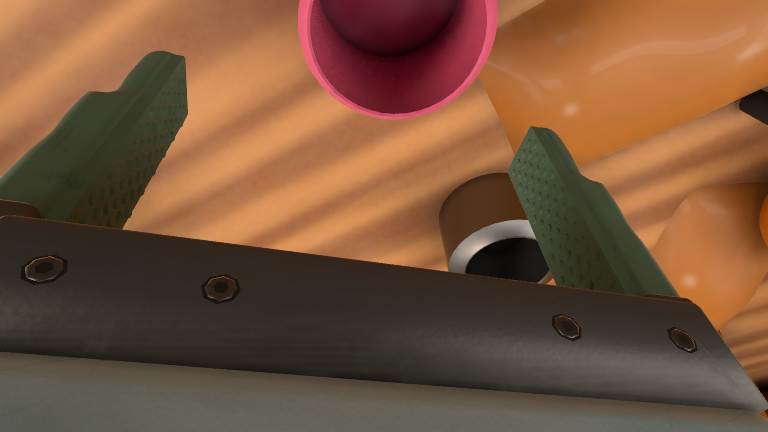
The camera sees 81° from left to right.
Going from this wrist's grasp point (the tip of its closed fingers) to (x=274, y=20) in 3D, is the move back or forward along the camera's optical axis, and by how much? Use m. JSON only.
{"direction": "forward", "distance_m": 0.094}

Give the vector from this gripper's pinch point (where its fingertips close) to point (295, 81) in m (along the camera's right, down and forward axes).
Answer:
(-0.046, -0.048, 0.118)

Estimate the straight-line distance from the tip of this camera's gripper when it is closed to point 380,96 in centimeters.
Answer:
7.4

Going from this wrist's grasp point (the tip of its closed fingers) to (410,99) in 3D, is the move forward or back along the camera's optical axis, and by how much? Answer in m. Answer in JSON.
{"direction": "forward", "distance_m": 0.066}

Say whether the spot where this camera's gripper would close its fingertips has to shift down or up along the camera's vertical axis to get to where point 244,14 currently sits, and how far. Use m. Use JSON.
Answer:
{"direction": "up", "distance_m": 0.076}

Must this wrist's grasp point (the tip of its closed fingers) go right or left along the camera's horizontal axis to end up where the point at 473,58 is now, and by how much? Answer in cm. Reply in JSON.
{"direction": "right", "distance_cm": 4.6}

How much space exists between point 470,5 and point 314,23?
75 mm

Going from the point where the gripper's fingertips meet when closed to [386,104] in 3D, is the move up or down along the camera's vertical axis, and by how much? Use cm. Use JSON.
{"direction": "up", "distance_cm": 2.1}

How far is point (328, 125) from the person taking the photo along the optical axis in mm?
287

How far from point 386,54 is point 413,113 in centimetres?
7.2

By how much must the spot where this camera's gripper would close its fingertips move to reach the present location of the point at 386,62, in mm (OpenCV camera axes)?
(8, -53, 101)

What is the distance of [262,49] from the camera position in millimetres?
254

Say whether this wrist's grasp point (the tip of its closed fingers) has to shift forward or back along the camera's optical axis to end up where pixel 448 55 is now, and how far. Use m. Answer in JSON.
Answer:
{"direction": "forward", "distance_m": 0.076}

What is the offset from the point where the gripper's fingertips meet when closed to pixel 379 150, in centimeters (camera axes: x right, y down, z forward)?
(0.4, -1.2, 15.2)

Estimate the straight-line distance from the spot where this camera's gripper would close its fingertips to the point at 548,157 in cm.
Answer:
6.0

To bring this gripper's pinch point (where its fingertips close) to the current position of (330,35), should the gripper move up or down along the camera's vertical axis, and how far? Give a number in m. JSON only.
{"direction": "up", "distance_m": 0.062}

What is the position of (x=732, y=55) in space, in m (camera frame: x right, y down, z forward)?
(0.177, -0.082, 0.229)

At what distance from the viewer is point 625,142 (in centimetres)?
28.1

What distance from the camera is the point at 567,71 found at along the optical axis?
24.5 cm

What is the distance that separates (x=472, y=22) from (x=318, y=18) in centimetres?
7.5
